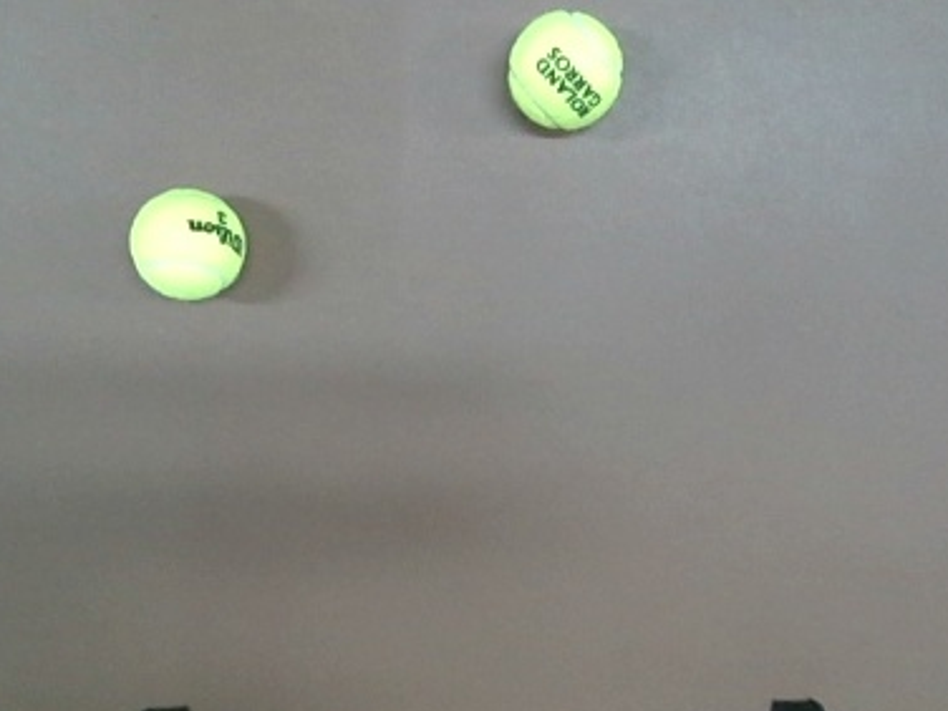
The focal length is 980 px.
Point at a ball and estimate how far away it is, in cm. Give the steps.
Position in the image: (568, 56)
Edges: (566, 11), (566, 129)
Size in pixels = 129 − 11 = 118 px
Physical size ≈ 6.8 cm
Depth = focal length × physical size ÷ size in pixels = 980 × 6.8 ÷ 118 = 56.5 cm
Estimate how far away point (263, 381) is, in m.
0.651
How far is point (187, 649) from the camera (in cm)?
68.2
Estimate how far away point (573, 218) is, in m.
0.633
